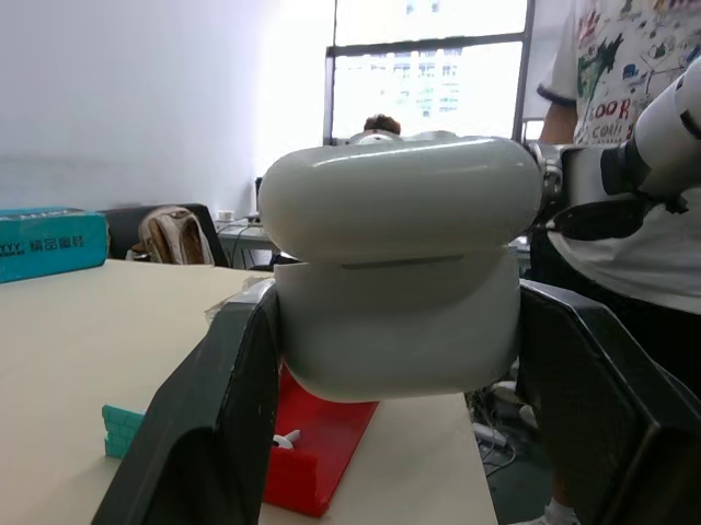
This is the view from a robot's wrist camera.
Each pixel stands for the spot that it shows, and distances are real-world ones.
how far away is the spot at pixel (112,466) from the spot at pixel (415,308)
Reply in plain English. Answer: They're about 26.3 cm apart.
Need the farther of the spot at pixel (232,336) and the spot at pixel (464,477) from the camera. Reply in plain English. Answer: Farther: the spot at pixel (464,477)
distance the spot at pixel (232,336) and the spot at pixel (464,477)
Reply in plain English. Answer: Somewhere around 26.3 cm.
